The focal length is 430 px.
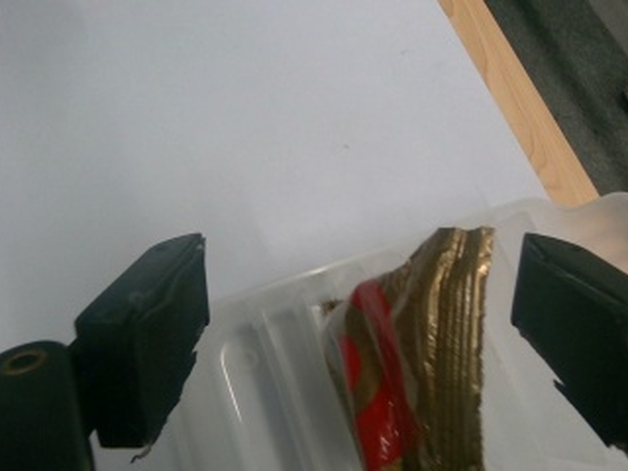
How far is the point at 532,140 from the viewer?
347 millimetres

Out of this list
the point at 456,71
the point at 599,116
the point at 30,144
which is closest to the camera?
the point at 30,144

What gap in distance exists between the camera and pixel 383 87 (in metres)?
0.322

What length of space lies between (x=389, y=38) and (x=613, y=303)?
0.318 meters

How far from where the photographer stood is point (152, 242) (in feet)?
0.868

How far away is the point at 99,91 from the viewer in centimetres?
29.1

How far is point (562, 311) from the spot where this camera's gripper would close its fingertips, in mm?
49

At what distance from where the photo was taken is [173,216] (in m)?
0.271

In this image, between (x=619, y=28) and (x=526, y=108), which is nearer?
(x=526, y=108)

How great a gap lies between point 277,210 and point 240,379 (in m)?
0.107

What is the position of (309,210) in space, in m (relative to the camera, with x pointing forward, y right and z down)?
(0.284, -0.003, -0.016)

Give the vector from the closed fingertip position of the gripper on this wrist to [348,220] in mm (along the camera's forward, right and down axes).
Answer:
(173, 11, -16)

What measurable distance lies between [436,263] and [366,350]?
0.099ft

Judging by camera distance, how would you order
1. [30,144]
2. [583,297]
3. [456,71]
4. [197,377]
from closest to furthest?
1. [583,297]
2. [197,377]
3. [30,144]
4. [456,71]

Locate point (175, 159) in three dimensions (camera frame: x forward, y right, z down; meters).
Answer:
(0.283, -0.091, -0.050)

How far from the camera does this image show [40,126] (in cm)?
27.8

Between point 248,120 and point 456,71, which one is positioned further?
point 456,71

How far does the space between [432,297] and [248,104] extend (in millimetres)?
253

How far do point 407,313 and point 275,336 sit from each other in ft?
0.586

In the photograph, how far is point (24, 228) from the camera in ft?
0.847

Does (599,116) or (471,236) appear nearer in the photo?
(471,236)

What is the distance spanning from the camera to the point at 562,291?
0.078 metres

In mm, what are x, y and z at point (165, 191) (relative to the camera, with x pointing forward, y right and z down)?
(276, -95, -28)

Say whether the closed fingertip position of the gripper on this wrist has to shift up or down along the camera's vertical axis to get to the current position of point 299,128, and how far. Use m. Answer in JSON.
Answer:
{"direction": "up", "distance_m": 0.082}

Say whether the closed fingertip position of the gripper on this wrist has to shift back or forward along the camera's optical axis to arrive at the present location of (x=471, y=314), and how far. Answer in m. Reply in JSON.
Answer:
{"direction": "back", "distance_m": 0.033}

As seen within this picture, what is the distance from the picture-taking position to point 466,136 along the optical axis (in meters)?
0.318

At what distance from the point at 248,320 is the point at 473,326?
19.4 centimetres
